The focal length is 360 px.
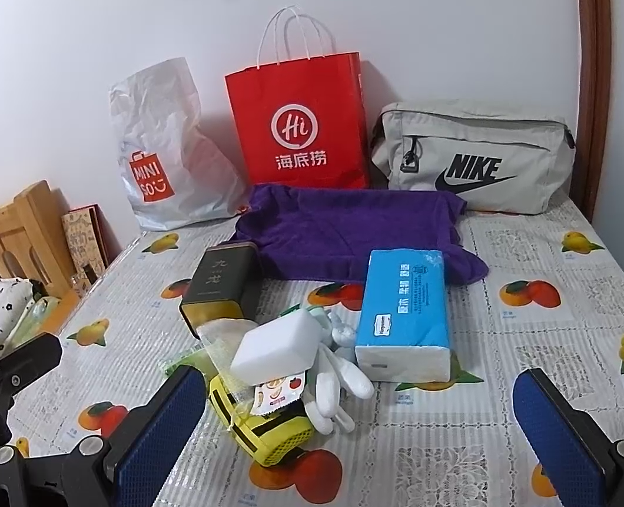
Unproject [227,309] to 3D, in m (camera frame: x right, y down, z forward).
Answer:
(-0.098, 0.063, 0.408)

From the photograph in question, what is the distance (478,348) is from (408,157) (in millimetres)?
368

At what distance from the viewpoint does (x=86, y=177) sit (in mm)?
895

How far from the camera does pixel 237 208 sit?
0.72 m

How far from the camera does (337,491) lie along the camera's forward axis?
0.25 metres

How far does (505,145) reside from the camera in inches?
20.85

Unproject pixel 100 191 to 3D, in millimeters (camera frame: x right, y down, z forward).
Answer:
(-615, -180, 910)

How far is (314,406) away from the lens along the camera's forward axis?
285mm

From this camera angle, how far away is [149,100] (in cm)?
54.9

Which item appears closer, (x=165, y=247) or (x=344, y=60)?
(x=344, y=60)

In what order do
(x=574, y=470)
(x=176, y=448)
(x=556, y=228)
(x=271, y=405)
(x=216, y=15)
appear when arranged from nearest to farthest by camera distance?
(x=574, y=470) < (x=176, y=448) < (x=271, y=405) < (x=556, y=228) < (x=216, y=15)

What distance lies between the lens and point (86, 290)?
885 millimetres

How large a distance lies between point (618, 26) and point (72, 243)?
150.3cm

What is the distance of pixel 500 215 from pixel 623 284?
0.820ft

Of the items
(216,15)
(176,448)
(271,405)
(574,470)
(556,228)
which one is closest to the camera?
(574,470)

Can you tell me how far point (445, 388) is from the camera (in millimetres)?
319

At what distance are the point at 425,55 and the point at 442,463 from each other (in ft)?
2.25

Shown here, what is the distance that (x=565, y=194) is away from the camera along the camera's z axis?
0.60 meters

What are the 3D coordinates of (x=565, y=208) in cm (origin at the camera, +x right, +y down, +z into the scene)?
(46.8, -8.9, 55.3)

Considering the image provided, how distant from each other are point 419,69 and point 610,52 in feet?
1.38

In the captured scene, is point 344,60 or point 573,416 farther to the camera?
point 344,60

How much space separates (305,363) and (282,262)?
226 mm

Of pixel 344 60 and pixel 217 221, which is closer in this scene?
pixel 344 60
